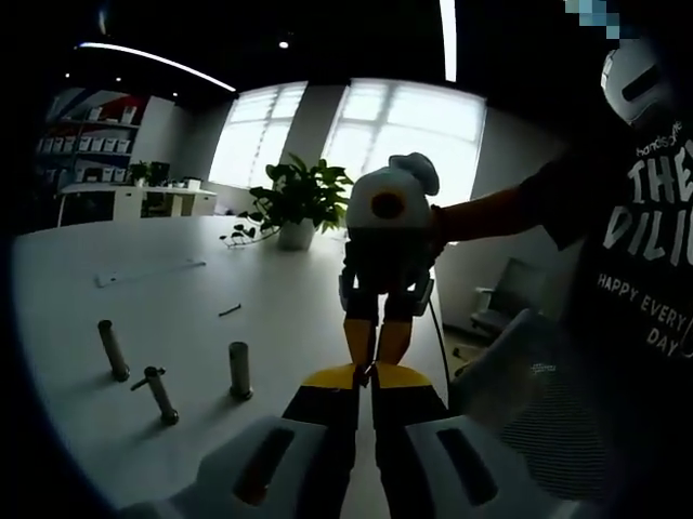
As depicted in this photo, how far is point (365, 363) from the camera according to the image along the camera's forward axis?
0.139 m

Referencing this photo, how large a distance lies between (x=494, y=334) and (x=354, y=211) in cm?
174.1

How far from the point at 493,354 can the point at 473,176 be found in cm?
238.0

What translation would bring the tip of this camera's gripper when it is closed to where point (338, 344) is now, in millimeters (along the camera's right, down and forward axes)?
(-39, 68, 225)

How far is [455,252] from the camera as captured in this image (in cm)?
228.4

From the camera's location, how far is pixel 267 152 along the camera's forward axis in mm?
2875

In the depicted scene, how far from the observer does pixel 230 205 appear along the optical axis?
3.160 m

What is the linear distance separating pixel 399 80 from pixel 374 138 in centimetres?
91.7

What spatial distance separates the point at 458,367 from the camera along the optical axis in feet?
5.288

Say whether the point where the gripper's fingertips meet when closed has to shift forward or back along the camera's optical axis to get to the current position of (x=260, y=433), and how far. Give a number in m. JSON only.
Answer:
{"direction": "back", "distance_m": 0.067}

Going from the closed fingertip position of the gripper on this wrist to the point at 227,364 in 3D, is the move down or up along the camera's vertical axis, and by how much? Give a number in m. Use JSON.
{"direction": "down", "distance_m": 0.062}

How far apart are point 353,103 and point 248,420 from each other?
3113 mm

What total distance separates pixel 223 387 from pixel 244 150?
383.5 centimetres

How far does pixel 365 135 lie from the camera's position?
240.4 centimetres

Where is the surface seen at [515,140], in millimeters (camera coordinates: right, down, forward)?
(1767, -1407, 1893)

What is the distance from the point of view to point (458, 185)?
2.202 metres

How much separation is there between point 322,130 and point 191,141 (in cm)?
348.7

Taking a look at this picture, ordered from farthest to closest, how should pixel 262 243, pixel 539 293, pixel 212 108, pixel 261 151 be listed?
pixel 212 108, pixel 261 151, pixel 539 293, pixel 262 243

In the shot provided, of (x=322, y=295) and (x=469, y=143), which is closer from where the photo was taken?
(x=322, y=295)

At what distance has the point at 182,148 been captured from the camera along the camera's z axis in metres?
3.498

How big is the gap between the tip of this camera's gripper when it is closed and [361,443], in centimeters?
12.9

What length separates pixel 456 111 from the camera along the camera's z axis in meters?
2.077

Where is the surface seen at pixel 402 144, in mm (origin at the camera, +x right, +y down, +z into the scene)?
(463, -1337, 2306)

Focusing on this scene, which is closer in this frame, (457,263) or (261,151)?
(457,263)

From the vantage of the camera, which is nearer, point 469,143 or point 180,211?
point 469,143

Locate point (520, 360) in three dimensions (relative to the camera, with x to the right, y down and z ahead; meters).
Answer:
(0.208, 0.127, 0.226)

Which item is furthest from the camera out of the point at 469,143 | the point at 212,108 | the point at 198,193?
the point at 212,108
